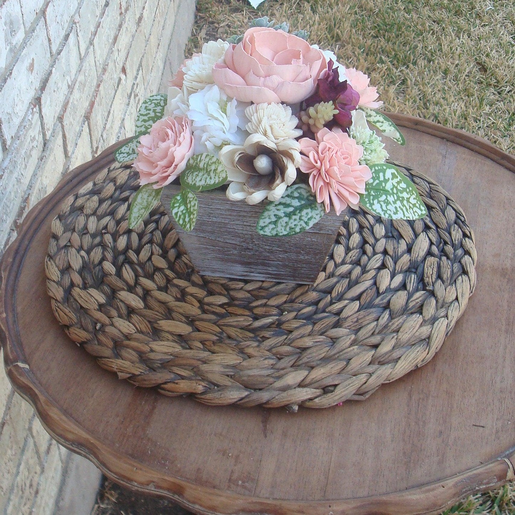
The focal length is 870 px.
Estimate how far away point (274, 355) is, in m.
0.90
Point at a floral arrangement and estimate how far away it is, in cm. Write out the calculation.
Pixel: (269, 135)
Edges: (138, 120), (403, 143)
Apparent span = √((403 − 138)² + (143 − 120)²) = 266 px
True span ≈ 26.0 cm
Depth = focal length × true span / apparent span = 870 × 26.0 / 266 = 85.0 cm
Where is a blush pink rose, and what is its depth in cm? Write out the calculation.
Pixel: (269, 68)
Edges: (212, 71), (326, 65)
Apparent span = √((326 − 212)² + (71 − 65)²) = 114 px
True span ≈ 11.1 cm
Depth = focal length × true span / apparent span = 870 × 11.1 / 114 = 84.7 cm
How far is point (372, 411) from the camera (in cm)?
87.9
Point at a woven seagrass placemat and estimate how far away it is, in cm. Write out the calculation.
Pixel: (258, 319)
Edges: (48, 291), (462, 310)
Apparent span = √((462 − 48)² + (310 − 291)²) = 414 px
True span ≈ 44.9 cm
Depth = focal length × true span / apparent span = 870 × 44.9 / 414 = 94.4 cm
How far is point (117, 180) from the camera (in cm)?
108.9
